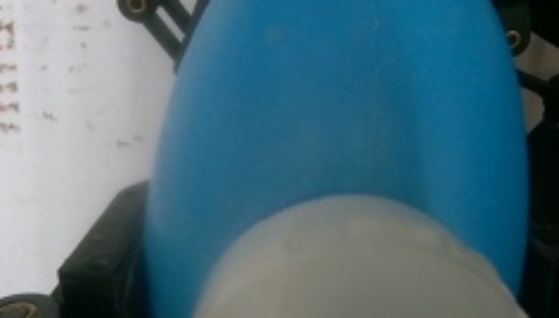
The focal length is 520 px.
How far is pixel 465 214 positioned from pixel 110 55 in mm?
272

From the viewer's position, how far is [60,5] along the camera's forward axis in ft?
0.964

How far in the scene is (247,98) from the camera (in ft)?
0.232

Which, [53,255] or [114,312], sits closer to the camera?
[114,312]

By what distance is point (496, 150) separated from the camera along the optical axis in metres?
0.074

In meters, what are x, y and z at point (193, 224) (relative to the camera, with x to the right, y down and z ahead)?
(-0.012, 0.009, 0.073)

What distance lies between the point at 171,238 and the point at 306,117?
2.7 cm

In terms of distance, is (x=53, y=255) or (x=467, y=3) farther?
(x=53, y=255)

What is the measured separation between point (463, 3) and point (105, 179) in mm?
278

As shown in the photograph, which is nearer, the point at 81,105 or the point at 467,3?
the point at 467,3

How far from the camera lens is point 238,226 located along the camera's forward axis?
70mm

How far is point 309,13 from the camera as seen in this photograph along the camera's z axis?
71mm

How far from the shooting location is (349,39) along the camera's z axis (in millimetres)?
71

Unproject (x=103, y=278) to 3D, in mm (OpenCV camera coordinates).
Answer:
(-25, 17, 71)

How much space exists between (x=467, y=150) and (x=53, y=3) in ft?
0.934

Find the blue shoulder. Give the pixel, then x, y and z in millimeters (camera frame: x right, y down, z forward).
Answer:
[339, 98], at (8, -8, 69)

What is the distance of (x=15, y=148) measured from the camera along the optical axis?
1.012 feet

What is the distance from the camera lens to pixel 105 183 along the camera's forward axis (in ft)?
1.039
